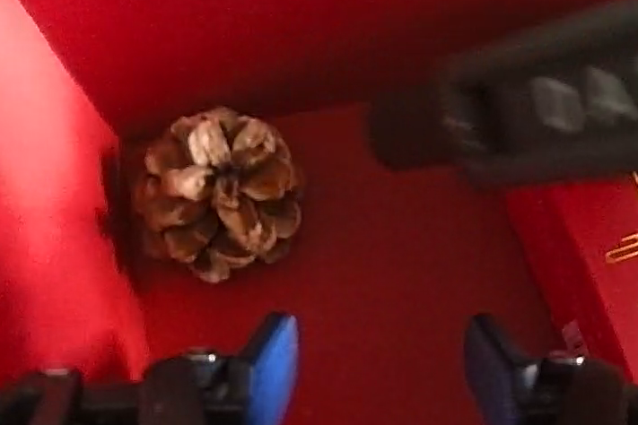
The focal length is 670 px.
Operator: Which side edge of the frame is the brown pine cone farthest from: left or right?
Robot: right
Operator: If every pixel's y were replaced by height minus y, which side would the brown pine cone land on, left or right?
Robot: left
